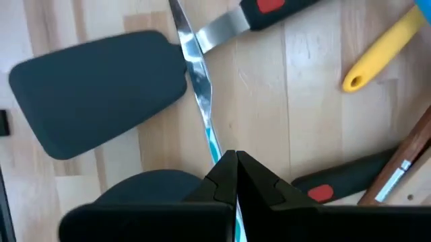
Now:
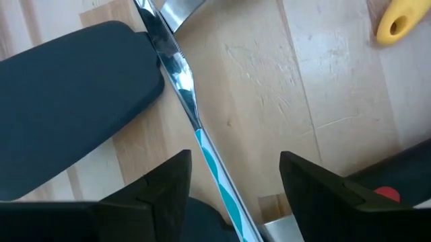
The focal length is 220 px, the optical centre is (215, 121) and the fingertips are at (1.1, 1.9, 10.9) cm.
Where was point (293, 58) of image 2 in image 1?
[284, 87]
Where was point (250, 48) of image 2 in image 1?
[256, 75]
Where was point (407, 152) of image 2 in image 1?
[345, 165]
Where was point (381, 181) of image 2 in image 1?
[324, 181]
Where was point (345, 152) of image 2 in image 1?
[307, 158]
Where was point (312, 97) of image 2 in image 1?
[292, 117]
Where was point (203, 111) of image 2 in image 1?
[213, 115]
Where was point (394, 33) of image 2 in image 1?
[353, 86]
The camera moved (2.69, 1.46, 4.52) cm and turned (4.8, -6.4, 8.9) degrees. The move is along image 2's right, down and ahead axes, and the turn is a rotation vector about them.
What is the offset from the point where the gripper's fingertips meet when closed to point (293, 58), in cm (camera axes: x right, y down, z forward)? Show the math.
Match in image 1: (284, 87)
Lens distortion: small
Corrected for the turn = (284, 87) rotated by (-4.8, 6.4, -8.9) degrees = (306, 92)
Disparity in y = 92 - 58 = 34 px
Pixels from centre = 92 - 121 = -29 px
Depth = (focal length × move down - pixels from centre × move ahead) / disparity = (220 × 1.46 - (-29) × 4.52) / 34 = (321.2 - (-131.08)) / 34 = 452.28 / 34 = 13.3 cm
Right of the camera = (x - centre x) × depth / focal length = (293 - 215) × 13.3 / 220 = 4.7 cm
Down from the camera = (y - centre y) × depth / focal length = (58 - 121) × 13.3 / 220 = -3.8 cm
From the fingertips = (right, down, depth) - fingertips = (4.7, -3.8, 13.3) - (1.1, 1.9, 10.9) = (3.6, -5.7, 2.4) cm
Would the fingertips close on that exact spot? no
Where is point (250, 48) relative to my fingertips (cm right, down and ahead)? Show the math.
Match in image 1: (256, 75)
Lens distortion: small
Corrected for the turn = (256, 75) rotated by (-4.8, 6.4, -8.9) degrees = (275, 85)
Disparity in y = 85 - 48 = 37 px
Pixels from centre = 85 - 121 = -36 px
Depth = (focal length × move down - pixels from centre × move ahead) / disparity = (220 × 1.46 - (-36) × 4.52) / 37 = (321.2 - (-162.72)) / 37 = 483.92 / 37 = 13.1 cm
Right of the camera = (x - centre x) × depth / focal length = (250 - 215) × 13.1 / 220 = 2.1 cm
Down from the camera = (y - centre y) × depth / focal length = (48 - 121) × 13.1 / 220 = -4.3 cm
From the fingertips = (right, down, depth) - fingertips = (2.1, -4.3, 13.1) - (1.1, 1.9, 10.9) = (1.0, -6.2, 2.2) cm
Would the fingertips close on that exact spot? no
